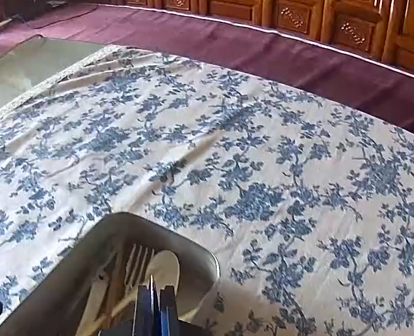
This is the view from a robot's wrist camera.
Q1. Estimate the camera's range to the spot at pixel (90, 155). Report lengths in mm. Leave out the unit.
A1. 458

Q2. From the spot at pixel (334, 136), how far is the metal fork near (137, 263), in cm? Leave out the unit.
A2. 34.0

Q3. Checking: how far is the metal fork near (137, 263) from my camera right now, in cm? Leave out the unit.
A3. 31.7

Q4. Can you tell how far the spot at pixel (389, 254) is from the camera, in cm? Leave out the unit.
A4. 34.3

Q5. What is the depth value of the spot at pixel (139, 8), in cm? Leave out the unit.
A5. 137.6

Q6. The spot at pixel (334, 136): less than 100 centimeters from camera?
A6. Yes.

